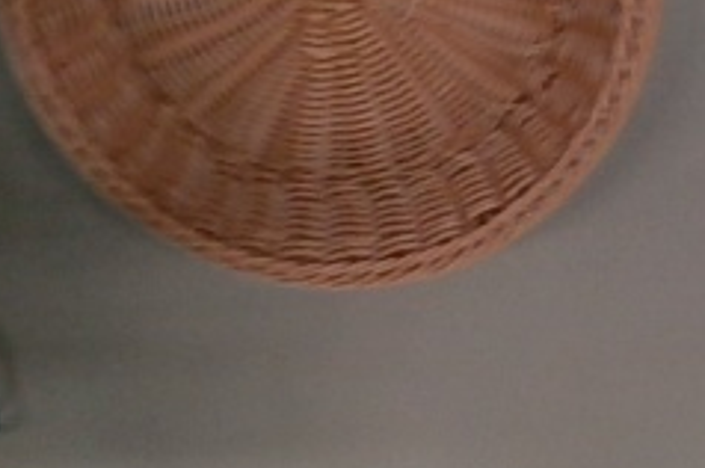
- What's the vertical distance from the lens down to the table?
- The camera is at 55.3 cm.
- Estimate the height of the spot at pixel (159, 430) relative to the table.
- Its height is 0.0 cm.
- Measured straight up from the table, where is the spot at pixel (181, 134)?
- It's 1.9 cm up.
